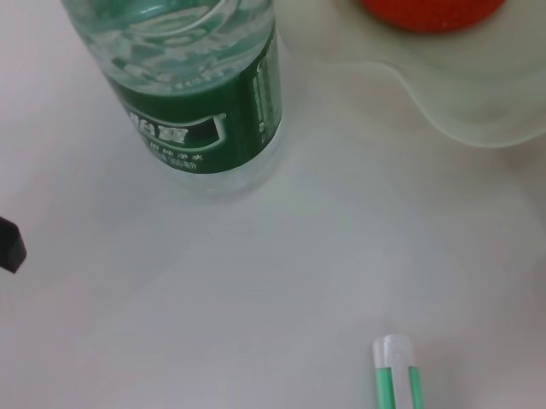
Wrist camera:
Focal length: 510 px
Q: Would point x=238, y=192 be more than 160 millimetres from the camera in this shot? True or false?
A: true
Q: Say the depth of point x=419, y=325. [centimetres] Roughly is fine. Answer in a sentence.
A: Measured from the camera, point x=419, y=325 is 20 centimetres away.
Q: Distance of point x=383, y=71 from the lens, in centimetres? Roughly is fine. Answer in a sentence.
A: Along the camera's viewing axis, point x=383, y=71 is 24 centimetres out.
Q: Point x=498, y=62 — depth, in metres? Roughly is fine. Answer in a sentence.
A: Measured from the camera, point x=498, y=62 is 0.24 metres away.
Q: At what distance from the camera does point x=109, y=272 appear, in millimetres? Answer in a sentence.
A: The camera sees point x=109, y=272 at a depth of 215 millimetres.
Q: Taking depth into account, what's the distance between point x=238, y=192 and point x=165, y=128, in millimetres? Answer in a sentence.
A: distance from point x=238, y=192 to point x=165, y=128 is roughly 64 millimetres
